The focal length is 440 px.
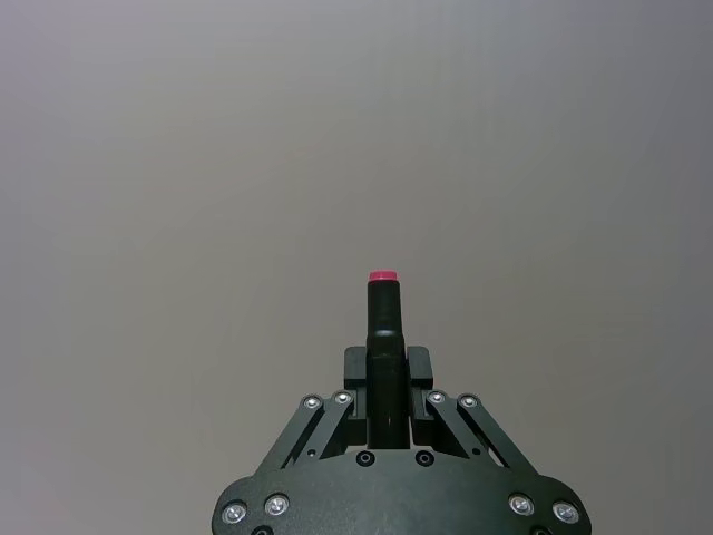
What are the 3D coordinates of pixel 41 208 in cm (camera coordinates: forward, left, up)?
(35.8, 26.2, 4.8)

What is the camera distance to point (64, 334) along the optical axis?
0.357m

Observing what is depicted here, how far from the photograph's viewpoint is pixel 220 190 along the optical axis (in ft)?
1.021

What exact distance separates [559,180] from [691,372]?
0.125 meters

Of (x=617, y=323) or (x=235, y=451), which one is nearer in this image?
(x=617, y=323)

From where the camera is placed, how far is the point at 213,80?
1.015 ft

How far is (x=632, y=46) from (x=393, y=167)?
0.476 feet

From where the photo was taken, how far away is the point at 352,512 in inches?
4.48

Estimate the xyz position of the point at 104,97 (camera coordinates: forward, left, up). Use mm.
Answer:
(336, 198, 132)

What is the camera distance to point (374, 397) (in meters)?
0.160

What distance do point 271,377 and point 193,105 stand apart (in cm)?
20.3

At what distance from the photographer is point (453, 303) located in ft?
0.877

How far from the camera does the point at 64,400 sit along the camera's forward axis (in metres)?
0.360

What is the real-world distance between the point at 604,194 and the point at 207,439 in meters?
0.310

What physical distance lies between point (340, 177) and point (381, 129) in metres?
0.040

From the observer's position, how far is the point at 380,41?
275 millimetres

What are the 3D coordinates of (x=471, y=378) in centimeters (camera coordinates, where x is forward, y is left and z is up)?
(26.5, -6.9, -6.7)

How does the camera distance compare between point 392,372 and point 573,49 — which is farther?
point 573,49

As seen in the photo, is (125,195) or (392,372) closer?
(392,372)

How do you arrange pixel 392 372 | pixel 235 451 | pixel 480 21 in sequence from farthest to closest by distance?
pixel 235 451
pixel 480 21
pixel 392 372

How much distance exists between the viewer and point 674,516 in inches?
9.26

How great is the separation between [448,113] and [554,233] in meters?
0.095

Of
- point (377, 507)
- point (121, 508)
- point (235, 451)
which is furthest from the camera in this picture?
point (121, 508)
